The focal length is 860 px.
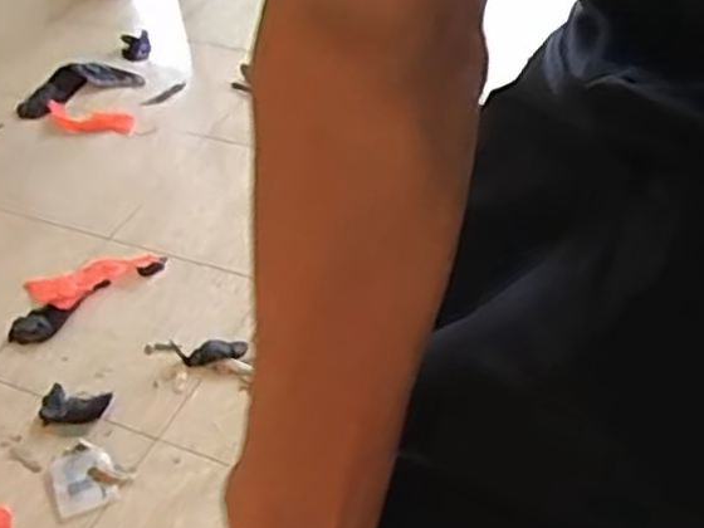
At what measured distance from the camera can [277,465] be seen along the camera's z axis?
27.7cm

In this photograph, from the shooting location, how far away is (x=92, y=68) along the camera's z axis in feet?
5.779

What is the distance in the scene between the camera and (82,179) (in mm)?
1494

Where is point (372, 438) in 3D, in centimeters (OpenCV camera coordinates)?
(0.7, 5.9, 28.8)

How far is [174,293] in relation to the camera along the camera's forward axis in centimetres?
127.0

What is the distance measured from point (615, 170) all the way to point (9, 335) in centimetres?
101.9

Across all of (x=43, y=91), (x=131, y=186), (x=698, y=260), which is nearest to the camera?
(x=698, y=260)

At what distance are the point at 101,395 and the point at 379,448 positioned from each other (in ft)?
2.921

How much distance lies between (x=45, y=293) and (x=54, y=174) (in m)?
0.321

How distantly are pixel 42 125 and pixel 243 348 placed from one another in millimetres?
725

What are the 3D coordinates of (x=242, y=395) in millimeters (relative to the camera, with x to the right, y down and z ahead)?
(-143, 171, 1118)

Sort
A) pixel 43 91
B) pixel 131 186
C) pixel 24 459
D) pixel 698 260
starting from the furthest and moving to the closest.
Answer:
pixel 43 91, pixel 131 186, pixel 24 459, pixel 698 260

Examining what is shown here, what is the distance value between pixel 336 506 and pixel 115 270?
108.5cm

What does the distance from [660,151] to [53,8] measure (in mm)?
1798

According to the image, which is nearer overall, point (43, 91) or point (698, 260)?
point (698, 260)

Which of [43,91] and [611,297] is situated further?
[43,91]

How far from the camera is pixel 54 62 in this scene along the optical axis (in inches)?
69.70

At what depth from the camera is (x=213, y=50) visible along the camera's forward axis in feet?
6.130

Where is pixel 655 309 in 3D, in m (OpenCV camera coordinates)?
(0.129, 0.019, 0.361)

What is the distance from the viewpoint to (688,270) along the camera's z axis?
1.160 ft

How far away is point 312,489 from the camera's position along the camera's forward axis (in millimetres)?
278

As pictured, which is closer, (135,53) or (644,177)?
(644,177)

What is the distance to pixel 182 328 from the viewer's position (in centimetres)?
121.2
